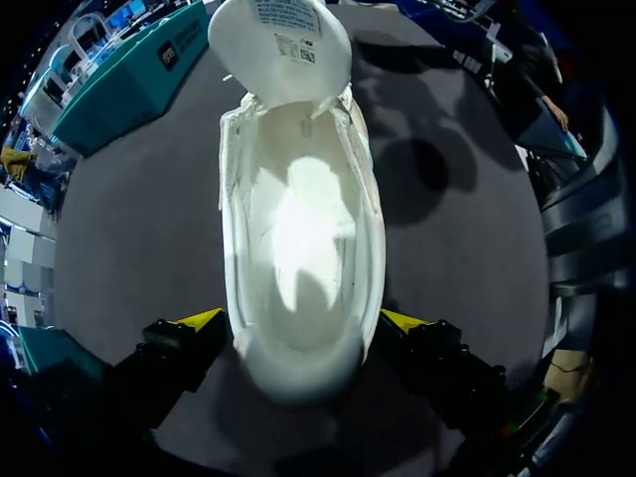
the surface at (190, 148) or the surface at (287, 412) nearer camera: surface at (287, 412)
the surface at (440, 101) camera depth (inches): 9
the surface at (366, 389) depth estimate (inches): 6
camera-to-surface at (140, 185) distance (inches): 8
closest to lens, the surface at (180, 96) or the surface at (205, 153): surface at (205, 153)
